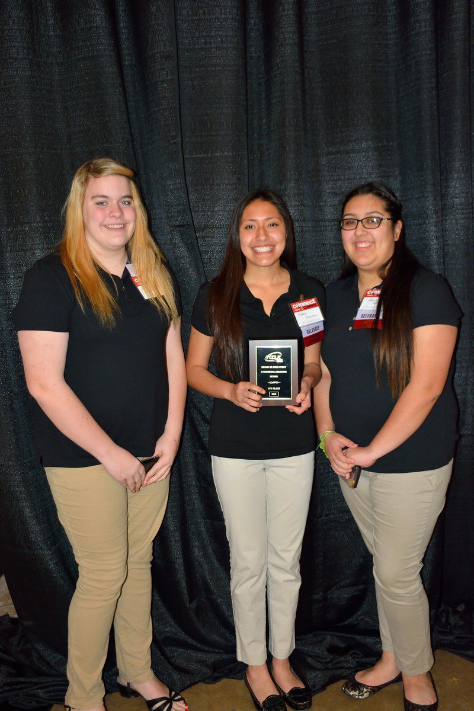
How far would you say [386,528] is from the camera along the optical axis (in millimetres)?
1781

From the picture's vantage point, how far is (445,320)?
1.62m

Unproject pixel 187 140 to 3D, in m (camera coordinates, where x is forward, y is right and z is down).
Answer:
(2.11, -0.20, -0.87)

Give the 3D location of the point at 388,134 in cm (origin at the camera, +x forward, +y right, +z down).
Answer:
(214, 62, -91)

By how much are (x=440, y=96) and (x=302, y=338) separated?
3.95 feet

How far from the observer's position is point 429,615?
2209 mm

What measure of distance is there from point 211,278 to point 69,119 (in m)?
0.84

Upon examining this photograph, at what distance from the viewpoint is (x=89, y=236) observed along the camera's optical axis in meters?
1.66

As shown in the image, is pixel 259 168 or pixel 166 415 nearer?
pixel 166 415

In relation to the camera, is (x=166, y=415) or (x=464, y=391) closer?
(x=166, y=415)

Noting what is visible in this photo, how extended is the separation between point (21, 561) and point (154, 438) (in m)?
0.92

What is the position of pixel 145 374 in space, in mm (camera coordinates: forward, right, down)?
(1706, -300, 61)

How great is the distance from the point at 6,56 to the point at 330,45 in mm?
1245

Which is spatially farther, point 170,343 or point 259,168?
point 259,168

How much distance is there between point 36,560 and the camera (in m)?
2.14

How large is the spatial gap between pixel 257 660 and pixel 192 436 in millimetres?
898

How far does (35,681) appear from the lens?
2.08 meters

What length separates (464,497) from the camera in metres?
2.33

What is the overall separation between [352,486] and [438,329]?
61cm

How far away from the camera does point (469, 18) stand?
2.01 meters

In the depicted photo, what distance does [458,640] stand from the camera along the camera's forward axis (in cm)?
223
